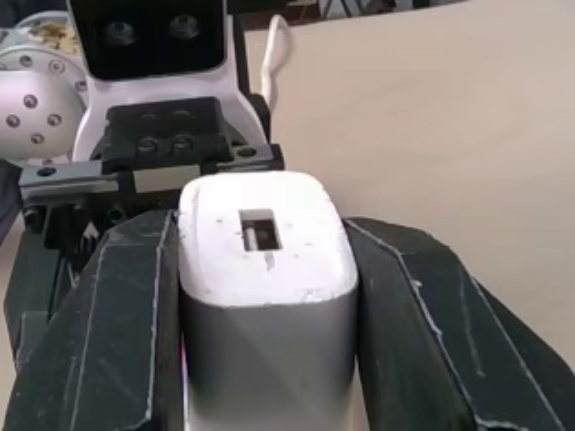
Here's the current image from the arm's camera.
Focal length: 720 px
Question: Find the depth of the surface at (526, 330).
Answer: Maybe 2.9in.

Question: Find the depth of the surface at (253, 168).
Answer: Maybe 8.1in.

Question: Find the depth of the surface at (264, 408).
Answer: Maybe 3.6in.

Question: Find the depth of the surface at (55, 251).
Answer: Maybe 7.5in.

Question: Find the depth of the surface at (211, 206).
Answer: Maybe 3.7in.

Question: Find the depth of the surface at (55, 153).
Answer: Maybe 11.5in.

